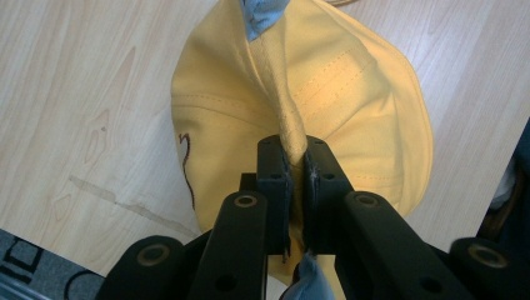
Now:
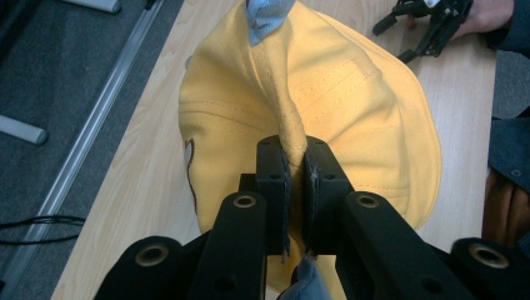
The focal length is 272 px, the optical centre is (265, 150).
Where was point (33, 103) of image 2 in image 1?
out of view
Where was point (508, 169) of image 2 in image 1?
out of view
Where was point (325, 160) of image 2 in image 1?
on the gripper
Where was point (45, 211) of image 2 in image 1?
out of view
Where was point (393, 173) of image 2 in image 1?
moved
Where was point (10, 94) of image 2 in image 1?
out of view
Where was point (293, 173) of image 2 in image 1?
moved
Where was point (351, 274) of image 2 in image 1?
on the gripper
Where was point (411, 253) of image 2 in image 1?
on the gripper
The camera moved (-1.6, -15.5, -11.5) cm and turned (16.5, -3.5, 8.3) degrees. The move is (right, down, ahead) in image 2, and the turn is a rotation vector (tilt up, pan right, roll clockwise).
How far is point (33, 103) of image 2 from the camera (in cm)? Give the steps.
In image 1: out of view, so can't triangulate
Depth: about 129.6 cm
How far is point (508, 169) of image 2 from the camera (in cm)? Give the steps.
In image 1: out of view, so can't triangulate
Depth: about 43.4 cm
